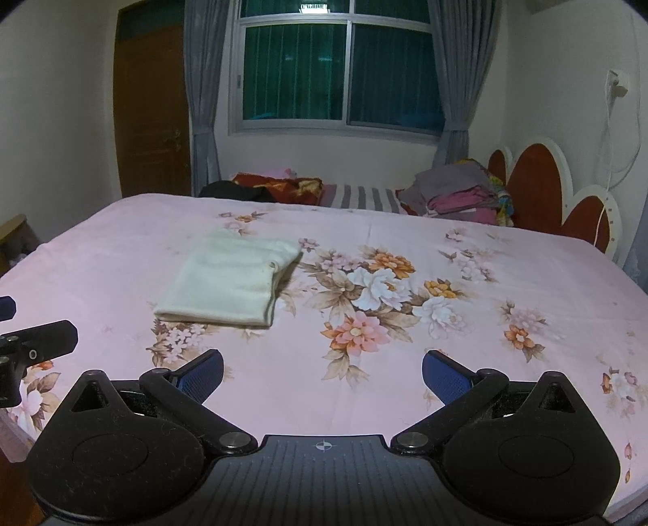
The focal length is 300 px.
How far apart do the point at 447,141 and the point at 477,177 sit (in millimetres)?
499

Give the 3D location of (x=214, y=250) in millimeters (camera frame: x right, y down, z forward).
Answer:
(-194, -53, 507)

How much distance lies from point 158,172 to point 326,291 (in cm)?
230.7

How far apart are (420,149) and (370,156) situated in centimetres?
37.0

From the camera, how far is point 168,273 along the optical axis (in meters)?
0.508

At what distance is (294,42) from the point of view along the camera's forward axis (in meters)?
1.660

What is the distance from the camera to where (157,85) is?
5.664 feet

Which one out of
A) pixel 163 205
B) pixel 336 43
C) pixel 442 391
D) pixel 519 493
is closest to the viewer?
pixel 519 493

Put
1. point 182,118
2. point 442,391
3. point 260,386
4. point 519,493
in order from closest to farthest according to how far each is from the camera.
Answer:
point 519,493, point 442,391, point 260,386, point 182,118

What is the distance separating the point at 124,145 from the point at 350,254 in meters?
2.529

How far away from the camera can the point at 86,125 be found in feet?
5.491

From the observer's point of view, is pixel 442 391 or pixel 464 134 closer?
pixel 442 391

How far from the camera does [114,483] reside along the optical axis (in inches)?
1.37

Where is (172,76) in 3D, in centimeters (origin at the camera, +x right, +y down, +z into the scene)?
(-115.4, -154.7, 169.0)

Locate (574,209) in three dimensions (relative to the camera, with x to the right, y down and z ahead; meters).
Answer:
(1.117, -0.316, 0.980)

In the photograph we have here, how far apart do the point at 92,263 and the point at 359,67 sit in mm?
2043

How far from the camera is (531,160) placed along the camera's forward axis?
130.4 cm

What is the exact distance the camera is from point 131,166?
6.890 feet

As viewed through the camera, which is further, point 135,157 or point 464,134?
point 135,157

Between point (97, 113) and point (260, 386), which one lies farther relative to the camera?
point (97, 113)

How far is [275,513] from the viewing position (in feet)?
0.123

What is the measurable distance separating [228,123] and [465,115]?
1.716 meters

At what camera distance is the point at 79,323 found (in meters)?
0.364
